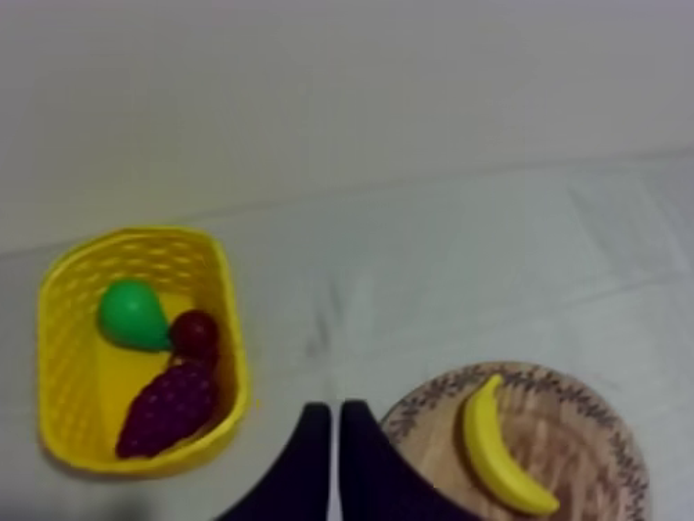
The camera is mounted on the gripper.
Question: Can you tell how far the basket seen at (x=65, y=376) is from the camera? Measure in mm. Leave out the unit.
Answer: 445

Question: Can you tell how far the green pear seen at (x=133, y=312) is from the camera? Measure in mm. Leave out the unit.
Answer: 510

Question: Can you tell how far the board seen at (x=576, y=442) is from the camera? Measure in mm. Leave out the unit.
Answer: 502

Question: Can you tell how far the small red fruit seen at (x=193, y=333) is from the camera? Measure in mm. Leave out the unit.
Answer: 521

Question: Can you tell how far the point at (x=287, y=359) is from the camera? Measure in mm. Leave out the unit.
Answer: 564

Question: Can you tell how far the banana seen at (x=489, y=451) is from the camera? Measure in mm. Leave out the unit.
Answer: 485

